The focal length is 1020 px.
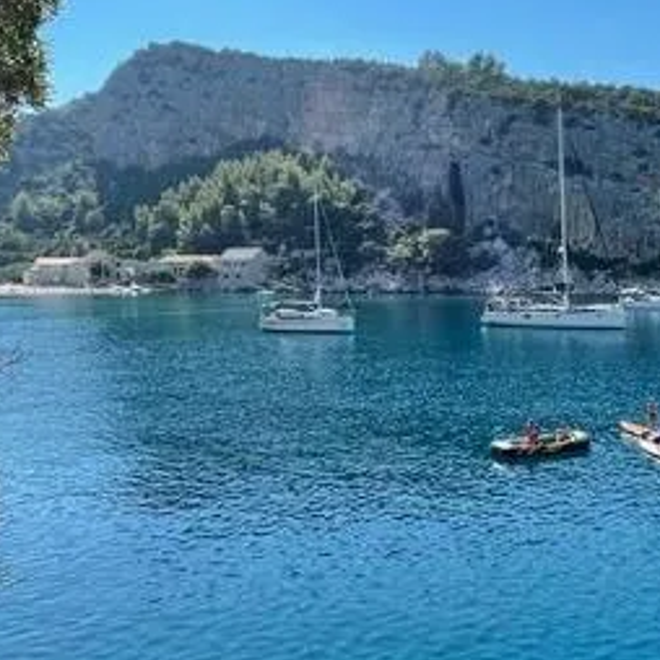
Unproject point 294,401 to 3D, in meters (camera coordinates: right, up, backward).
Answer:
(-1.77, -4.03, -58.15)

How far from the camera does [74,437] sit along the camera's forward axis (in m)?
49.9

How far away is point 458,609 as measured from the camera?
84.3 feet

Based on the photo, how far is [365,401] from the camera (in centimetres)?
5738

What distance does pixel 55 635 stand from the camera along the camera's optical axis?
25.4 m

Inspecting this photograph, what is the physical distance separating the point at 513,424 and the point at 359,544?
19.4m

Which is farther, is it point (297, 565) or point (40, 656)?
point (297, 565)

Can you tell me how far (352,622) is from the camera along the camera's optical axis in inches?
989

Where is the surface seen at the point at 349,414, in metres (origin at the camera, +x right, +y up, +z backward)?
(1.16, -4.42, -53.61)

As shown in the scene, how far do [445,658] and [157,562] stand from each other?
1093 centimetres

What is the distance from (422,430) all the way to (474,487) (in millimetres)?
10892

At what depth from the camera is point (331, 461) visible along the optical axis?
141 feet

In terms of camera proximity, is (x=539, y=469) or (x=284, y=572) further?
(x=539, y=469)

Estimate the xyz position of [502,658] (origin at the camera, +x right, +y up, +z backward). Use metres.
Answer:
(3.88, -7.34, -22.50)

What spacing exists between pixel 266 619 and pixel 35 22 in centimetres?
1448

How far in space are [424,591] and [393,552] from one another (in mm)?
3375

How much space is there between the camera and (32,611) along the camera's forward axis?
1070 inches

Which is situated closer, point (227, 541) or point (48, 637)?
point (48, 637)

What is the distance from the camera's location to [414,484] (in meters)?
38.7

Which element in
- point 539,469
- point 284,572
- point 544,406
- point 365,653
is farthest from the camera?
point 544,406

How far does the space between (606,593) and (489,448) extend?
17762mm

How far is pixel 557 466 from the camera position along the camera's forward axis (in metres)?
40.2

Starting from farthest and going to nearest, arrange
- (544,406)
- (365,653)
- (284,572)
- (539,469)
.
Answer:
(544,406) → (539,469) → (284,572) → (365,653)
